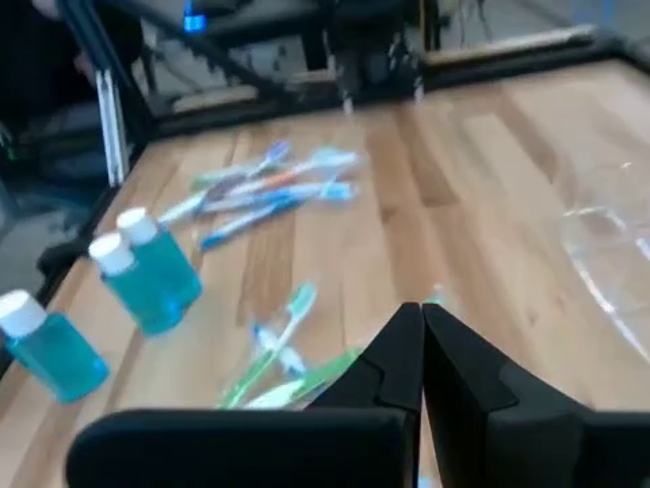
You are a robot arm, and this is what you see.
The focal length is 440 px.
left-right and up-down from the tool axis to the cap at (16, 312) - left: 9.4 inches, down: 3.1 inches
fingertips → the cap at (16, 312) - 11.3 inches
